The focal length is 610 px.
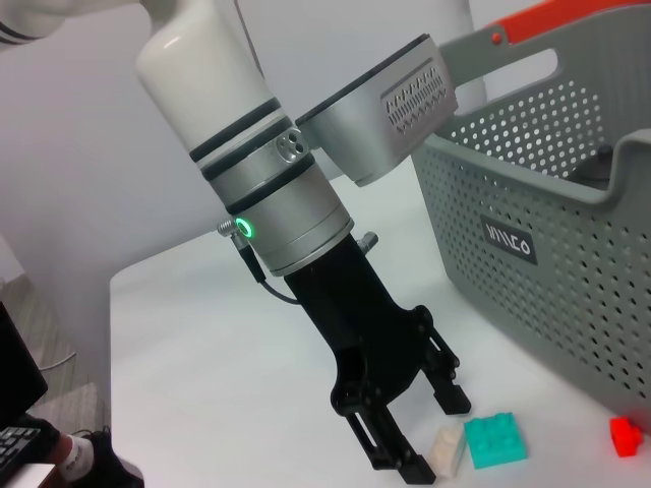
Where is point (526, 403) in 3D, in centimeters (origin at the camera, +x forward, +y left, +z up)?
(41.0, -12.9, -10.3)

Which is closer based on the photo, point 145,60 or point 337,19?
point 145,60

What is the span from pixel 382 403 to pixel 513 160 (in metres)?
0.313

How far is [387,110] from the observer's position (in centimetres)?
35.7

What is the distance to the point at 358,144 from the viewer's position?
1.171ft

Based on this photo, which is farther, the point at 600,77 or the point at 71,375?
the point at 71,375

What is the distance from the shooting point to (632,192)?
269mm

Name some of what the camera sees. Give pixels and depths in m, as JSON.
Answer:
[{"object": "teal block", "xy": [495, 439], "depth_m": 0.380}, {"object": "storage bin", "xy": [571, 234], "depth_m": 0.324}, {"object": "small cream block", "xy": [446, 450], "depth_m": 0.387}, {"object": "small red block", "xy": [626, 435], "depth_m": 0.350}]

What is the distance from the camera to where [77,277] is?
86.0 cm

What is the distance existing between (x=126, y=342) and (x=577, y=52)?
52.7 cm

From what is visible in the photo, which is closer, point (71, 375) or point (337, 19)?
point (337, 19)

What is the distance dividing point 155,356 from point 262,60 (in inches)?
17.55

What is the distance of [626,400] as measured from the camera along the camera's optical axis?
0.349 m

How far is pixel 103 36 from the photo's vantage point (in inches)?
30.42

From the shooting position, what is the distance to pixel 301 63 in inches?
34.38

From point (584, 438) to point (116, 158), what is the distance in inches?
26.32

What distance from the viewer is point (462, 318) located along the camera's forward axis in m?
0.509

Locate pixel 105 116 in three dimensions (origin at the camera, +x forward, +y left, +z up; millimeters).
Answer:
(800, 291, 168)
